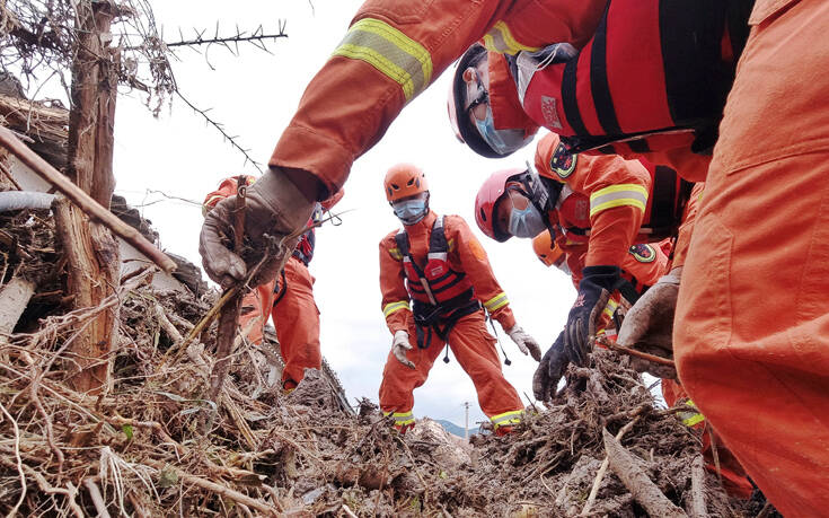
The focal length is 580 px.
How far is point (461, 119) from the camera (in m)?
1.358
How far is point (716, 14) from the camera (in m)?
0.822
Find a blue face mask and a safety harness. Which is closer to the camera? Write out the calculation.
Blue face mask: pixel (500, 135), depth ≈ 127.1 cm
Safety harness: pixel (435, 288), depth ≈ 308.3 cm
Compare the depths: 127.1 < 308.3
Closer to the camera: blue face mask
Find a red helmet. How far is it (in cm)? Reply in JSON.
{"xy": [495, 105], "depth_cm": 122.0}
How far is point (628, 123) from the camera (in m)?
0.959
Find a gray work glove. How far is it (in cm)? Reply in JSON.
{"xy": [259, 220], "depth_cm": 89.0}
